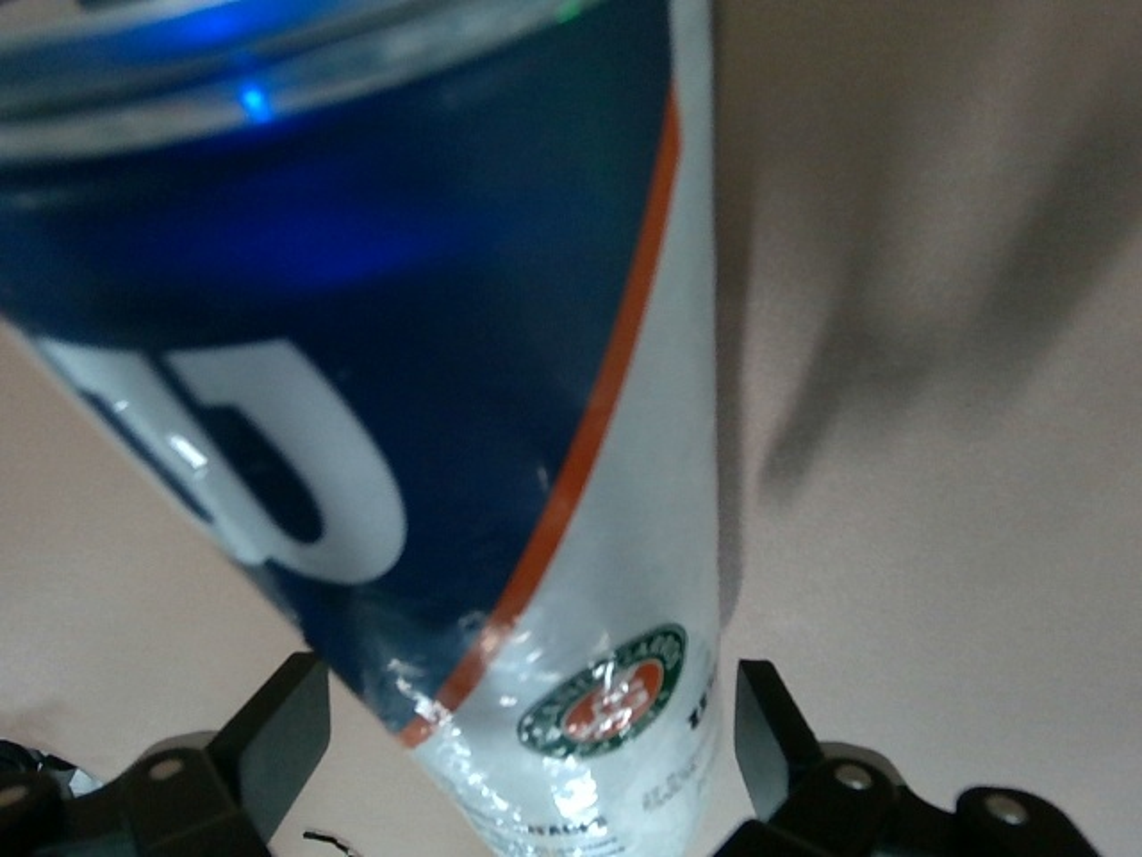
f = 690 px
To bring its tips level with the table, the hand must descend 0.040 m.
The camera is 0.106 m above the table.
